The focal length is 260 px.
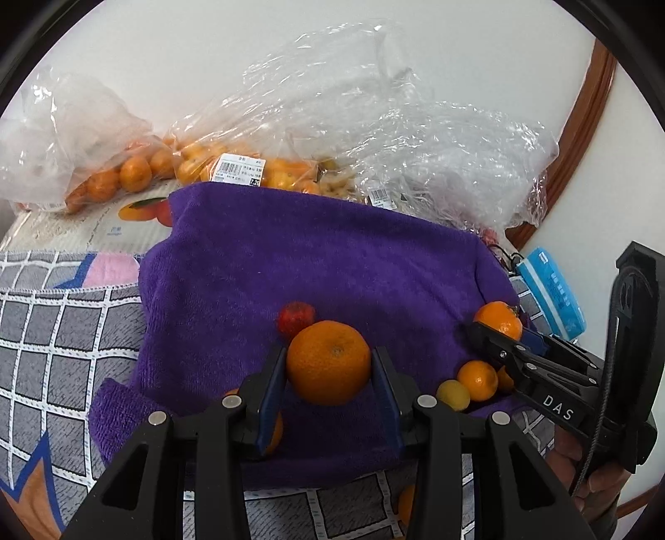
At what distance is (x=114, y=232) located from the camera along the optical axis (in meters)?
0.162

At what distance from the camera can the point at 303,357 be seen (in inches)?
4.11

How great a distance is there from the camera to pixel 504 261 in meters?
0.367

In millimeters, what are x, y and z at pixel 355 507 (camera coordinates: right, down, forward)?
(15, 120, 101)

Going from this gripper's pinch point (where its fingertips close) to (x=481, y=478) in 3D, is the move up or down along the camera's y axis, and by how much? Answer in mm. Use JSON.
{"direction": "down", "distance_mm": 24}

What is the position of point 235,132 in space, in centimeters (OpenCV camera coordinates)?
(-9.8, -16.5, 22.0)

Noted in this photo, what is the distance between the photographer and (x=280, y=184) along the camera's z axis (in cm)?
22.5

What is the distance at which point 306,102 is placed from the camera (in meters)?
0.222

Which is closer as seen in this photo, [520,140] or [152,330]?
[152,330]

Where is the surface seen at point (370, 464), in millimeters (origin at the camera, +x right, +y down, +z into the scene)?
(18, 78, 93)

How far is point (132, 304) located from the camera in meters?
0.130

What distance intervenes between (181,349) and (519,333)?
0.224m

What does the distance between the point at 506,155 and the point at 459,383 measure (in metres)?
0.238

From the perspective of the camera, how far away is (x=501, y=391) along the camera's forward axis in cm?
17.2

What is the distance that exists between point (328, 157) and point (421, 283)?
0.584 feet

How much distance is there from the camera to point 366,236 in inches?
9.73

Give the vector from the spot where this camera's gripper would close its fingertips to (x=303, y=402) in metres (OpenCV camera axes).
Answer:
(-0.014, 0.029, 0.002)

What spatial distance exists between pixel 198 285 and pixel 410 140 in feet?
0.843

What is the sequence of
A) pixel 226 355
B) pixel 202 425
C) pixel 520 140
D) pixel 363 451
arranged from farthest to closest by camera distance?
pixel 520 140 → pixel 226 355 → pixel 363 451 → pixel 202 425

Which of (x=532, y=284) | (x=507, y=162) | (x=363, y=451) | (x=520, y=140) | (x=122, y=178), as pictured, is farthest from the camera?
(x=532, y=284)

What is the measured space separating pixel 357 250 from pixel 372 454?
0.594 feet

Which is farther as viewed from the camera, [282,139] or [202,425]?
[282,139]

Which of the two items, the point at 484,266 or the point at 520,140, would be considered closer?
the point at 520,140

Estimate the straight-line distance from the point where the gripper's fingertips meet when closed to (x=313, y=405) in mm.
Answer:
32

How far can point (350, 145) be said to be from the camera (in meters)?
0.260

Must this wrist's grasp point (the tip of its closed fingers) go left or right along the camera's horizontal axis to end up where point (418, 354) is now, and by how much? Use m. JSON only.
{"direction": "right", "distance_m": 0.069}
